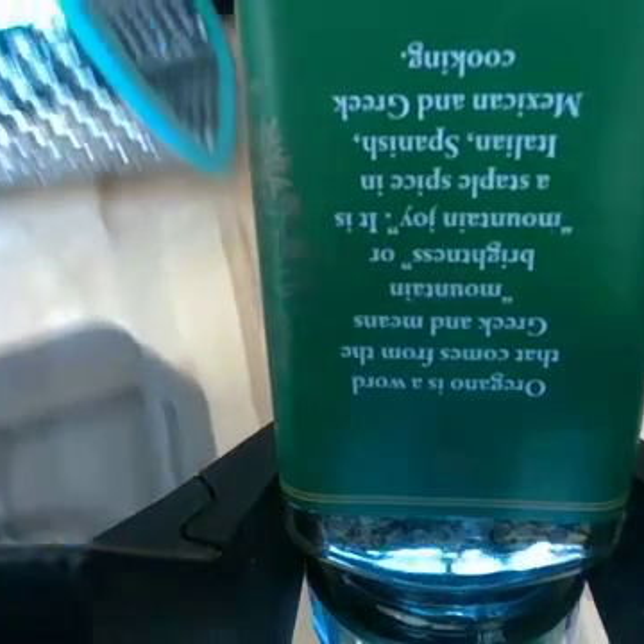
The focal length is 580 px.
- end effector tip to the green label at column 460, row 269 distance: 56 millimetres
